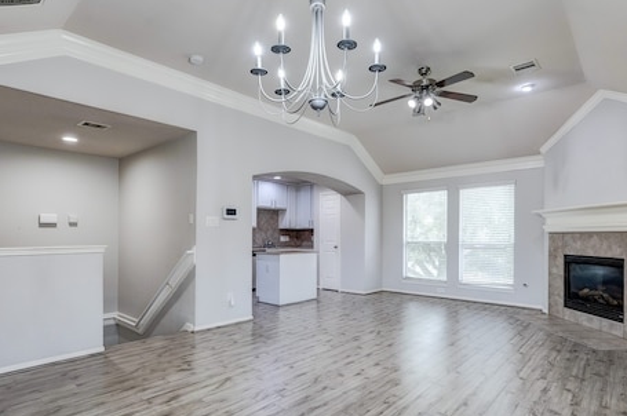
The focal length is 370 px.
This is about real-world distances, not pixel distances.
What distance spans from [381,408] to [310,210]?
7006 mm

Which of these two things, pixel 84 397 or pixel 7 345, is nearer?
pixel 84 397

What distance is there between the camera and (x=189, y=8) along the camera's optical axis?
3339mm

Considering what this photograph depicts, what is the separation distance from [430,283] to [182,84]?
5752mm

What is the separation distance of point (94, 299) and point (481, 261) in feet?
20.5

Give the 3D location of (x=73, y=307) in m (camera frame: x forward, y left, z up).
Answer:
(3.67, 2.43, -1.02)

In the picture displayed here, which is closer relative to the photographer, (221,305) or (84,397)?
(84,397)

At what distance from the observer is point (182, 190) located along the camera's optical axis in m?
4.93

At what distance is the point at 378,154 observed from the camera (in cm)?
763

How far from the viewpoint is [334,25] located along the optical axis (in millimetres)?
3599

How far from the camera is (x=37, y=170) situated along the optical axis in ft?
18.0

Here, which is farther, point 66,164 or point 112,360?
point 66,164

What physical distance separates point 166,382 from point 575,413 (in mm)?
3161

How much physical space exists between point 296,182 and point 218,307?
5.29 m

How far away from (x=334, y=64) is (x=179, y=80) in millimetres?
1847

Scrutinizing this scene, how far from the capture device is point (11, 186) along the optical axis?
5.27m

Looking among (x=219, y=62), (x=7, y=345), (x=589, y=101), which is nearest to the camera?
(x=7, y=345)

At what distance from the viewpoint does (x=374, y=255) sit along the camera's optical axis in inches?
315

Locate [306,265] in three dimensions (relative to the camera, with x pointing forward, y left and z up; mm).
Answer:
(7094, 137, -1123)

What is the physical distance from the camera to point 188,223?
480cm

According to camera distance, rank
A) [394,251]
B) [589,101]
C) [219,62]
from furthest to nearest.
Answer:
1. [394,251]
2. [589,101]
3. [219,62]

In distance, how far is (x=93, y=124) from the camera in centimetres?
446

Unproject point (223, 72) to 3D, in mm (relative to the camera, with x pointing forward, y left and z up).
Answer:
(4521, 1054, 1566)
